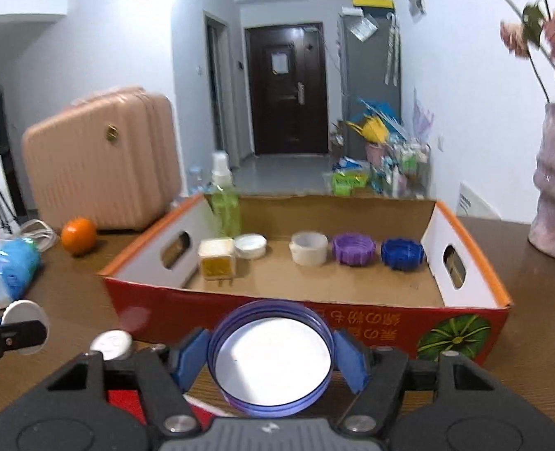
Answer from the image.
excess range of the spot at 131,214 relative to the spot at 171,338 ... 9.1 inches
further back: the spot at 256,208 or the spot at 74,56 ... the spot at 74,56
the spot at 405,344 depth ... 7.5 inches
